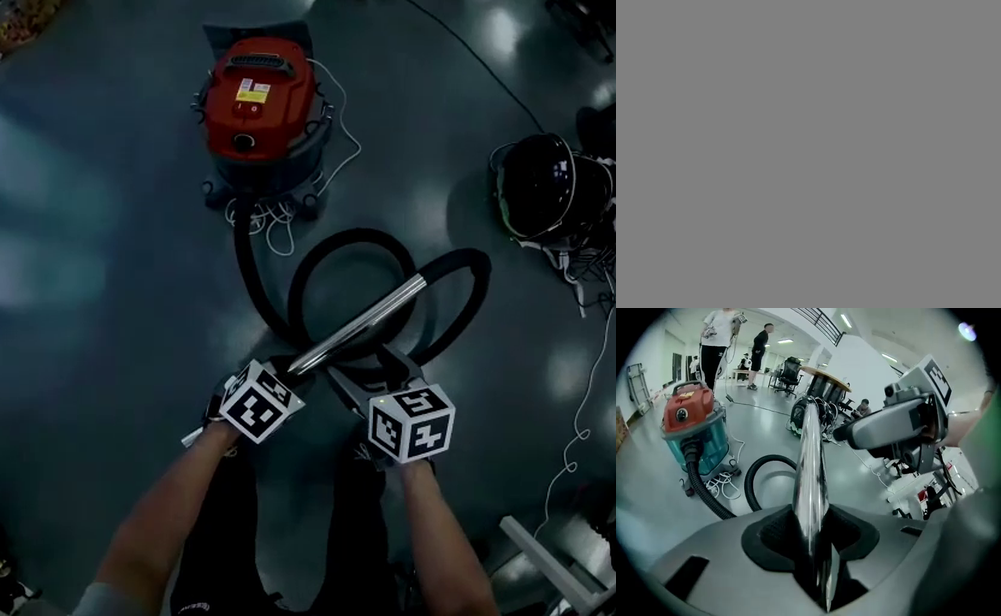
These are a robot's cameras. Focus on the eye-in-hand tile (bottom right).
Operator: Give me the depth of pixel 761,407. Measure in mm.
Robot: 1181 mm
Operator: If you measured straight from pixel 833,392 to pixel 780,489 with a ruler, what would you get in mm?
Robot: 1953 mm
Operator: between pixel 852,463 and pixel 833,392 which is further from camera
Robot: Pixel 833,392
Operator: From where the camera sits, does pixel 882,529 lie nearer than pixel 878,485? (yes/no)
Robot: Yes
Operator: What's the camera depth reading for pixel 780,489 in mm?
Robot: 525 mm
